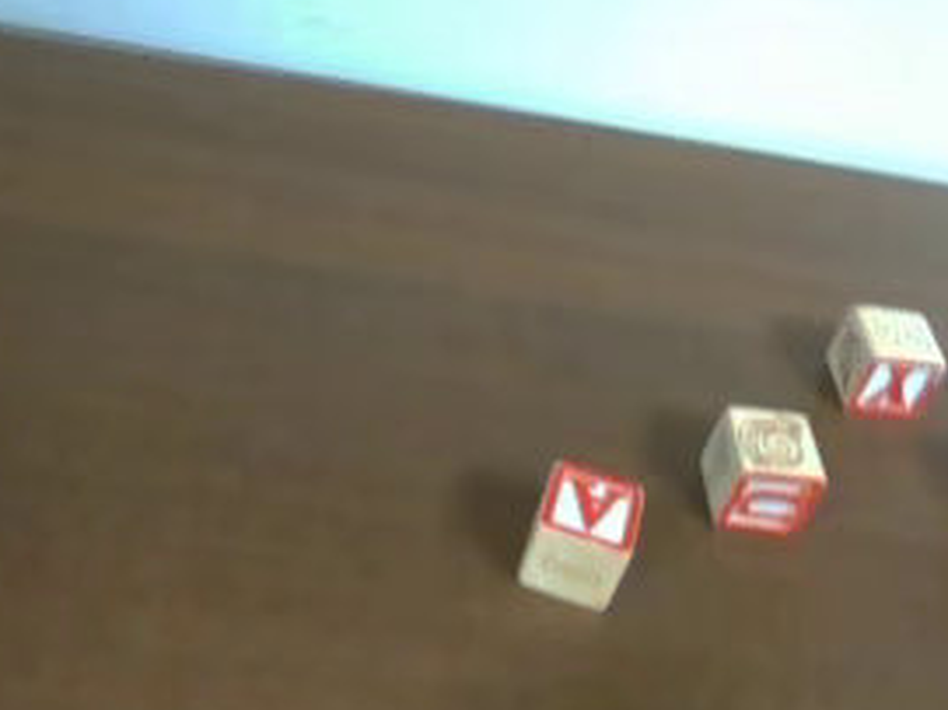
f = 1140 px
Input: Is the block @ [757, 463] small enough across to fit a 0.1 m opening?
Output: Yes.
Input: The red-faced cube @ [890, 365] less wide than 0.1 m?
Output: Yes.
